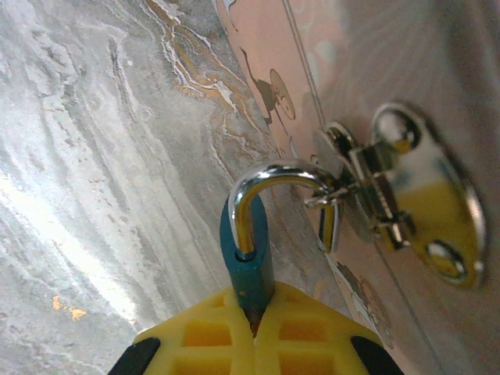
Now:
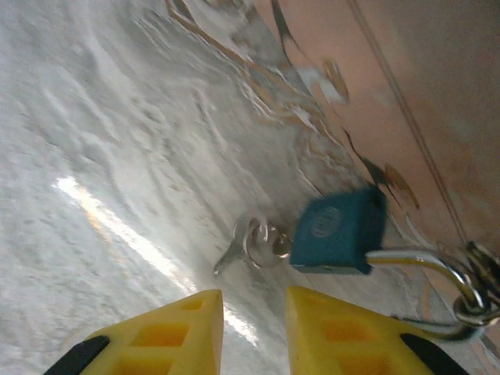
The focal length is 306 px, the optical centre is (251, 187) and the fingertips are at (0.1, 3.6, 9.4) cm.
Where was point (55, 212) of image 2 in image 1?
out of view
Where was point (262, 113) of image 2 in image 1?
[182, 80]
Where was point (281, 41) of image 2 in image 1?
[216, 7]
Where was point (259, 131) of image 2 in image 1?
[176, 98]
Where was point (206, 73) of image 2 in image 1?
[127, 23]
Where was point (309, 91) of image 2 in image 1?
[235, 66]
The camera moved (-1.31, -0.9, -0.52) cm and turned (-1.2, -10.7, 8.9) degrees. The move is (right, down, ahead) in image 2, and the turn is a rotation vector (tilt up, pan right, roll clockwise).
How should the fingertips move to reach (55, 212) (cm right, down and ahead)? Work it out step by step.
Match in image 1: out of view, so can't triangulate
Depth ≈ 11.5 cm
Right of the camera = (x - centre x) · depth / focal length = (55 - 251) · 11.5 / 306 = -7.4 cm
Down from the camera = (y - centre y) · depth / focal length = (212 - 187) · 11.5 / 306 = 0.9 cm
Offset = (right, down, depth) - fingertips = (-7.4, 0.9, 11.5) - (0.1, 3.6, 9.4) = (-7.5, -2.7, 2.1) cm
Between the fingers? no
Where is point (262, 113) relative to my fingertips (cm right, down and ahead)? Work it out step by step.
Match in image 1: (182, 80)
Lens distortion: small
With the camera's turn undone = (182, 80) rotated by (1.2, 10.7, -8.9) degrees = (224, 83)
Shift in x = 224 - 262 = -38 px
Pixels from centre = 224 - 251 = -27 px
Depth = (focal length · move right - pixels from centre · move ahead) / shift = (306 · (-1.31) - (-27) · (-0.52)) / (-38) = (-400.86 - 14.04) / (-38) = -414.9 / (-38) = 10.9 cm
Right of the camera = (x - centre x) · depth / focal length = (262 - 251) · 10.9 / 306 = 0.4 cm
Down from the camera = (y - centre y) · depth / focal length = (113 - 187) · 10.9 / 306 = -2.6 cm
Offset = (right, down, depth) - fingertips = (0.4, -2.6, 10.9) - (0.1, 3.6, 9.4) = (0.3, -6.2, 1.5) cm
Between the fingers? no
